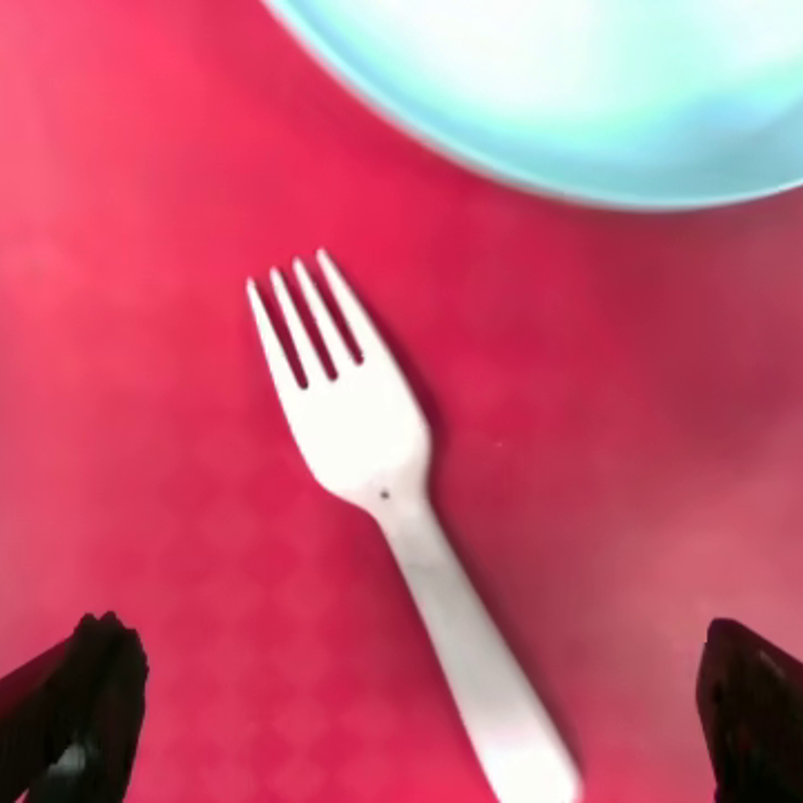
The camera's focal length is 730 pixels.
The distance from the fingertips to the white fork seen at (366, 436) is 2.7 in.
